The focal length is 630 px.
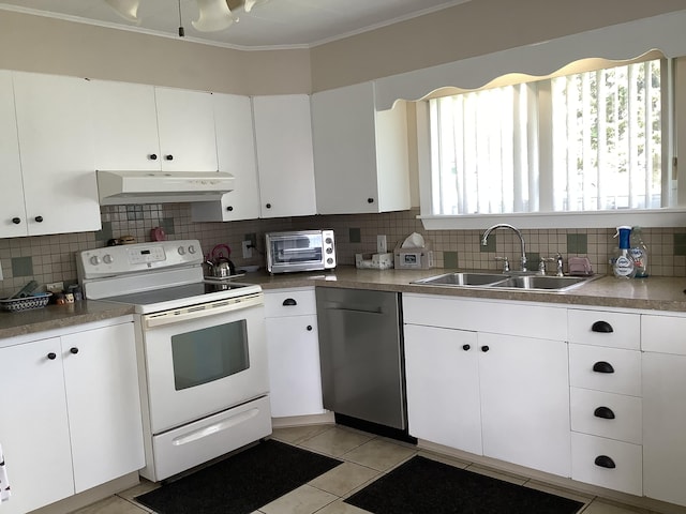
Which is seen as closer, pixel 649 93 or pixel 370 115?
pixel 649 93

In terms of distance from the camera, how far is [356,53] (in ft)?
12.6

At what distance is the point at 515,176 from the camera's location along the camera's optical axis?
347 cm

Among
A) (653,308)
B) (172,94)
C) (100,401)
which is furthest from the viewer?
(172,94)

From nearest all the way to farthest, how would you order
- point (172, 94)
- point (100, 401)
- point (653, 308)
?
point (653, 308)
point (100, 401)
point (172, 94)

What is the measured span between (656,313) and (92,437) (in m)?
2.53

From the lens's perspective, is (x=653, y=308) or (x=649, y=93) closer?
(x=653, y=308)

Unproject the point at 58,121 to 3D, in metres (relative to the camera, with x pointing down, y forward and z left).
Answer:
(-0.68, 3.13, 1.42)

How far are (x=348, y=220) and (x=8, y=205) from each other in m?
2.10

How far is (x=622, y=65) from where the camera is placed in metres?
3.04

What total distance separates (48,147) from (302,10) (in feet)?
4.85

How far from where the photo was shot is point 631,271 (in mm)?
3010

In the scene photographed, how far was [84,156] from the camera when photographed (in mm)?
3229

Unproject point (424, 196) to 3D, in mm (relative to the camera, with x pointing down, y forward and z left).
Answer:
(-372, 3855, -503)

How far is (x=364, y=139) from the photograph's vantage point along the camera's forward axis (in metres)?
3.76

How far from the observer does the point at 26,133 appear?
3.02 m

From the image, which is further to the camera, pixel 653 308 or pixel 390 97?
pixel 390 97

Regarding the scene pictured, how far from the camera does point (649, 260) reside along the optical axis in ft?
10.1

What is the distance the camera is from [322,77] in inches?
158

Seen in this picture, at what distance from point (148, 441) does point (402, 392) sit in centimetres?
132

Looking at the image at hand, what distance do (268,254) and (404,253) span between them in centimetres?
85

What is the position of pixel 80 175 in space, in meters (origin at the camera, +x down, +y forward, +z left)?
(-0.42, 3.22, 1.34)

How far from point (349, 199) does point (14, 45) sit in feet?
6.42
